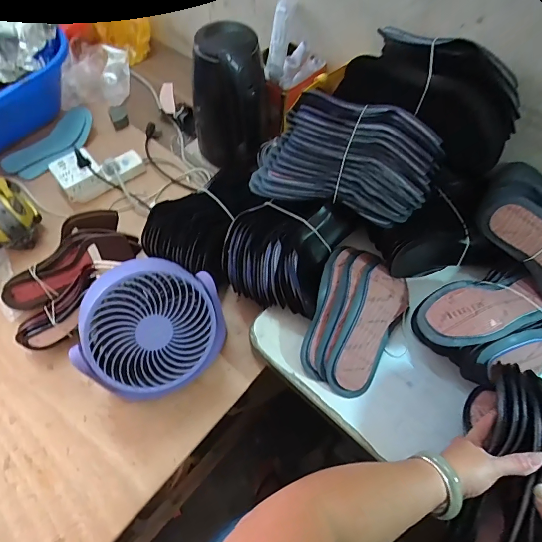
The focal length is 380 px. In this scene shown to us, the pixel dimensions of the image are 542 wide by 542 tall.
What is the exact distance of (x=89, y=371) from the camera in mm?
511

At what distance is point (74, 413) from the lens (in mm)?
638

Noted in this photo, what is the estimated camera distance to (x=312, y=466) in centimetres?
119.1

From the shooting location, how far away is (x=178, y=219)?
66.3 cm

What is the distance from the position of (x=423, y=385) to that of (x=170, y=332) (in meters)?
0.411

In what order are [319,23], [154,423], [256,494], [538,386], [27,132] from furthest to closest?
[256,494], [27,132], [319,23], [154,423], [538,386]

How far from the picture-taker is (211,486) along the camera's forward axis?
46.93 inches

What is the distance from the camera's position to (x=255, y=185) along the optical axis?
67.0cm

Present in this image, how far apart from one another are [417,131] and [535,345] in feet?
1.197

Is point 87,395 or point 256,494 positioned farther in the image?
point 256,494

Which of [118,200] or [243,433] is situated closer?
[118,200]

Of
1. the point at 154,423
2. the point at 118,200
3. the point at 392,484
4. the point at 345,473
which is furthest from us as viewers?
the point at 118,200

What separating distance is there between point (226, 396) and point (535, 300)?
0.531 m

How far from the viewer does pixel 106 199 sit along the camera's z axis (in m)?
0.839

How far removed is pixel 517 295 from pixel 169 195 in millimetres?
688

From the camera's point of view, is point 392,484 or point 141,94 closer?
point 392,484

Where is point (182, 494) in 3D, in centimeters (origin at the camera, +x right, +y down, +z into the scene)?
(-25.7, 64.7, 110.7)

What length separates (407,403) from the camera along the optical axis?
60.3 centimetres

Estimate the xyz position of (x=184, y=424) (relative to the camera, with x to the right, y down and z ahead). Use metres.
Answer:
(-0.144, 0.254, 0.632)

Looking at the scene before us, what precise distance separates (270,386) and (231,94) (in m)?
0.730

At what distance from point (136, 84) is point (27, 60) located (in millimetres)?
284

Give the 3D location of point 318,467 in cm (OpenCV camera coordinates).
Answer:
(14.6, 60.6, 118.2)

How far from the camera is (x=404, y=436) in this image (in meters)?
0.578
